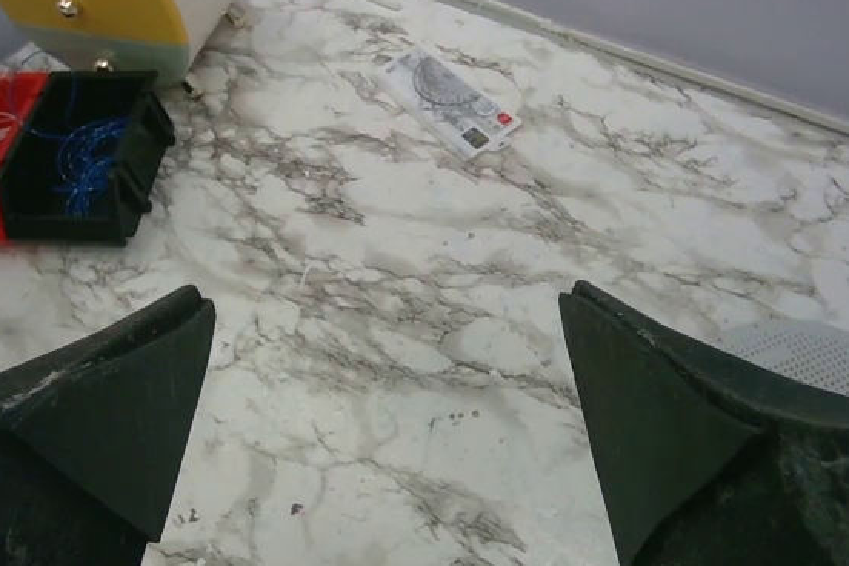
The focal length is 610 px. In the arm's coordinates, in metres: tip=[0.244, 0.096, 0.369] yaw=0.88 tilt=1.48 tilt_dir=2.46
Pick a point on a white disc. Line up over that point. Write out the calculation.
White disc: pixel (819, 359)
Spot straight below the gripper: (433, 521)
Error right in the image ≈ 0.278 m
Error up in the image ≈ 0.088 m
Image right, in the arm's axes = (cos(yaw), sin(yaw)) = (cos(0.88), sin(0.88)) = (0.637, 0.771)
Image up, in the arm's axes = (-sin(yaw), cos(yaw)) = (-0.771, 0.637)
Move = error right × image right + error up × image up = 0.278 × (0.637, 0.771) + 0.088 × (-0.771, 0.637) = (0.109, 0.270) m
New position = tip + move = (0.244, 0.096) + (0.109, 0.270) = (0.353, 0.366) m
Distance to move = √(0.109² + 0.270²) = 0.291 m
Lined up before moving (within 0.02 m)? 0.291 ≥ 0.02, so no
